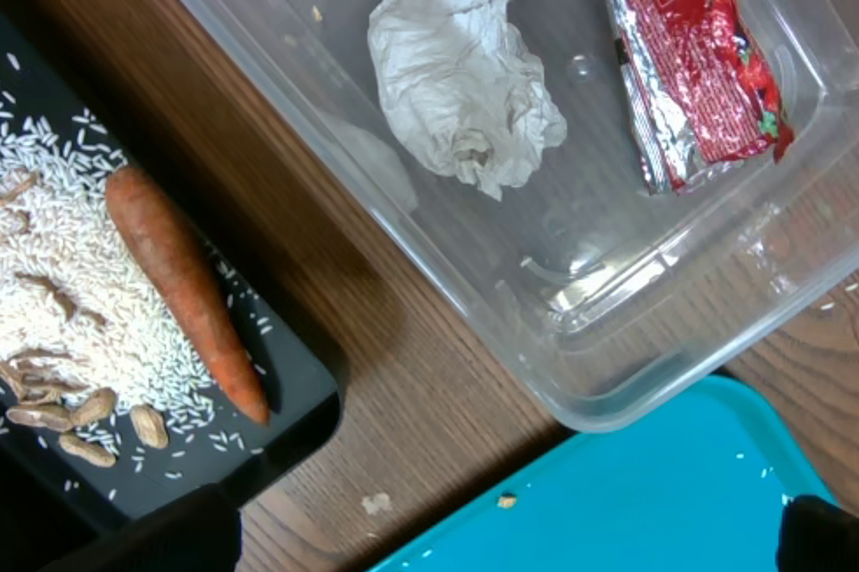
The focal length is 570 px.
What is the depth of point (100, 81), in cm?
24.8
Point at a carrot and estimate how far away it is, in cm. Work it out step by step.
Location: (146, 216)
Opposite edges: (117, 172), (268, 414)
Apparent size = √((268 - 117)² + (414 - 172)²) = 285 px
Actual size ≈ 12.4 cm
Distance = focal length × actual size / apparent size = 570 × 12.4 / 285 = 24.8 cm
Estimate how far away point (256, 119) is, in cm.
25.3
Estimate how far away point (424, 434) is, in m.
0.294
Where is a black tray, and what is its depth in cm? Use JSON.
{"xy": [32, 508], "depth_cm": 28.2}
